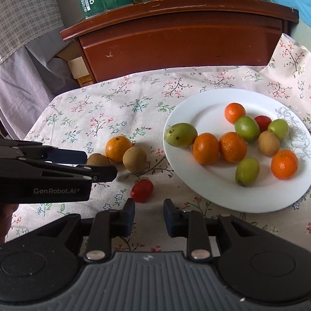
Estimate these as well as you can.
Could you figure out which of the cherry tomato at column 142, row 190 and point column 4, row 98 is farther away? point column 4, row 98
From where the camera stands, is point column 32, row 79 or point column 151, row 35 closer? point column 151, row 35
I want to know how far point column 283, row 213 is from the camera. around 13.8 cm
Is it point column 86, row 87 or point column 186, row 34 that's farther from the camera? point column 86, row 87
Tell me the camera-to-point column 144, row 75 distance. around 35.9 cm
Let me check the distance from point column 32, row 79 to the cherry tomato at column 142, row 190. around 54.7 cm
